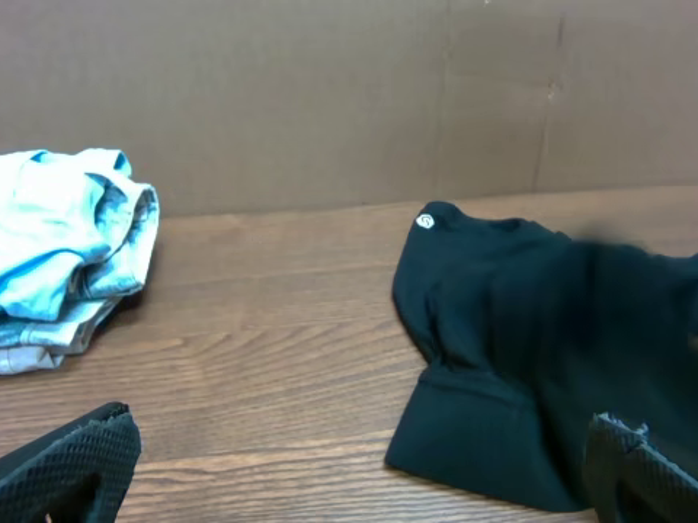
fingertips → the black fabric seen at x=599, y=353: 302 millimetres
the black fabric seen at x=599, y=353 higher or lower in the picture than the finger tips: higher
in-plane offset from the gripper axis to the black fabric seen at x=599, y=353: 171 millimetres to the right; 138 millimetres down
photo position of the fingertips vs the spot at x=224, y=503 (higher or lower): higher
